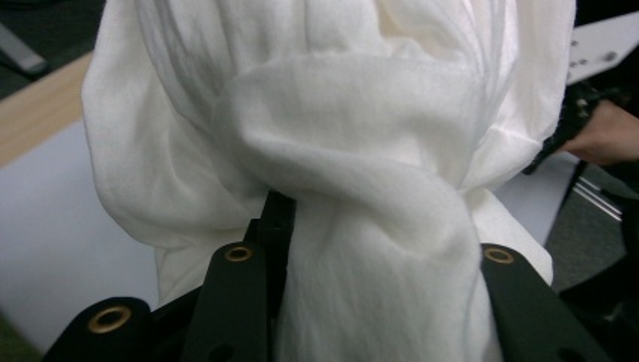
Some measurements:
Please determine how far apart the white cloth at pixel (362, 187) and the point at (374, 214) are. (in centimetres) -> 0.6 centimetres
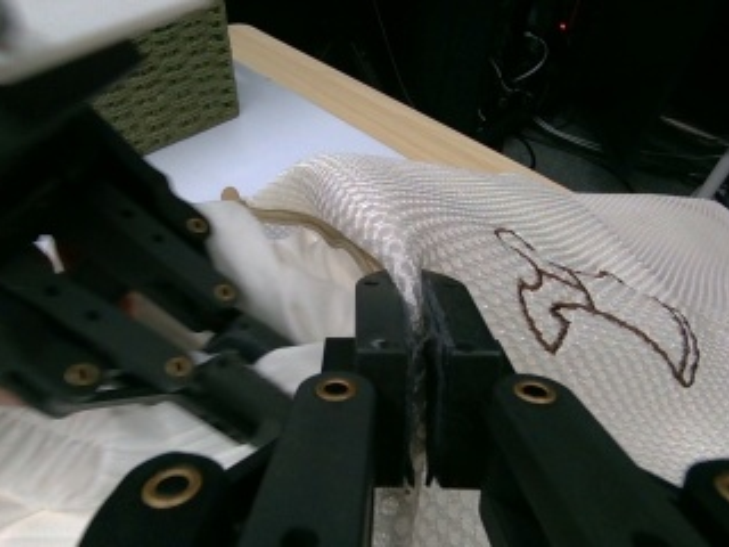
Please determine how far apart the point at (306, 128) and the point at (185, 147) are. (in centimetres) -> 10.9 centimetres
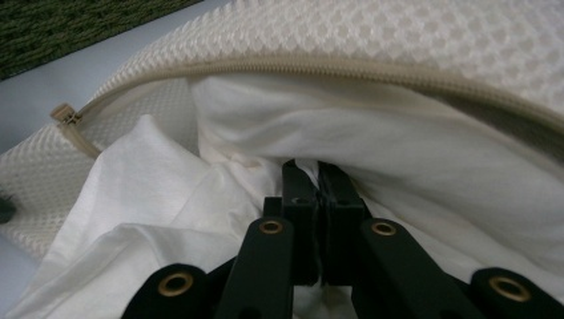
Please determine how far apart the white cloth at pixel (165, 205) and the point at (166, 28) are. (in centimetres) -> 25.6 centimetres
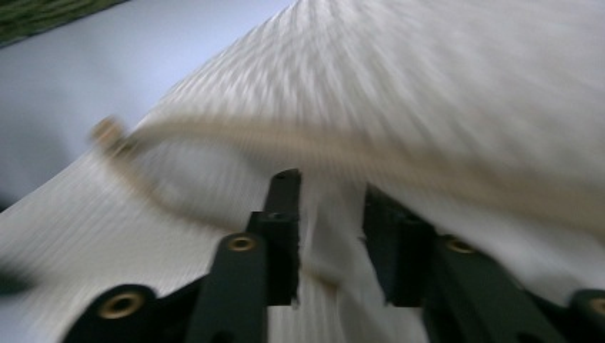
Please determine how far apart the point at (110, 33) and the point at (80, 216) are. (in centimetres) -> 13.4 centimetres
